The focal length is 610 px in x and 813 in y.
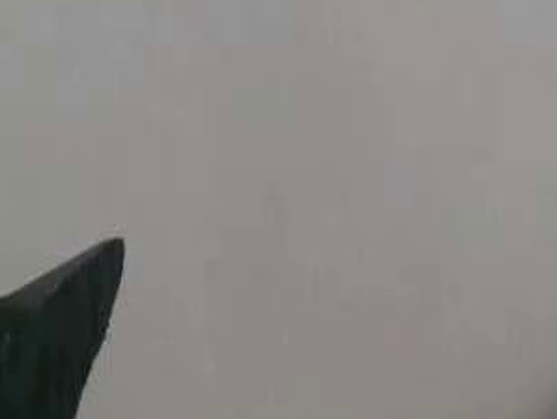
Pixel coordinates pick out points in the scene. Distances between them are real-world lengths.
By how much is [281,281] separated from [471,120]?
0.525 ft

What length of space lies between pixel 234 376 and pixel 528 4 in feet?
0.94

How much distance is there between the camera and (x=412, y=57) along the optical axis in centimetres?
42.1

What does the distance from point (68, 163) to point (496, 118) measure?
0.31 metres

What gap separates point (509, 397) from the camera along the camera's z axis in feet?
1.38

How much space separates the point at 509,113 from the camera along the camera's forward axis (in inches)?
16.23

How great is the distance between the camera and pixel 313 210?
438mm

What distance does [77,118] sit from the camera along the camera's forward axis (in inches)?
18.24

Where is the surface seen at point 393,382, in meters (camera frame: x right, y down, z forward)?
(0.085, 0.095, 0.435)

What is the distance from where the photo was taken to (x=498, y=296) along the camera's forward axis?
42.0 centimetres

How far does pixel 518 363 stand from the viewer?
0.42m

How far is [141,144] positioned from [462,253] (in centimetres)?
24.1

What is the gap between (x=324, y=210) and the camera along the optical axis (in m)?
0.44

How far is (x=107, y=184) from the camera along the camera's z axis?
463 millimetres

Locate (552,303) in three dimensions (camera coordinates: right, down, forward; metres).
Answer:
(0.194, 0.050, 0.414)

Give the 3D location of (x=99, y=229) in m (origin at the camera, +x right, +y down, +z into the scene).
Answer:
(-0.133, 0.012, 0.466)

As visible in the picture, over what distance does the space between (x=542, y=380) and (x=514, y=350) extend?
2.6 cm

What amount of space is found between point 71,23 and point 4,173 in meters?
0.10
